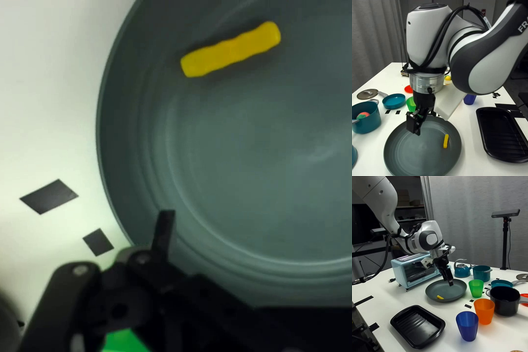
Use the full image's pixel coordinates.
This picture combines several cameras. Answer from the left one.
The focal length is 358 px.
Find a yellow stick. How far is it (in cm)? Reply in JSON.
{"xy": [231, 49], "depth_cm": 18.9}
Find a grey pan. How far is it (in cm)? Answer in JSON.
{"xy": [327, 121], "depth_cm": 21.5}
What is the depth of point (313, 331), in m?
0.087
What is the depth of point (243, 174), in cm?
23.4
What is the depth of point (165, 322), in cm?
9.8
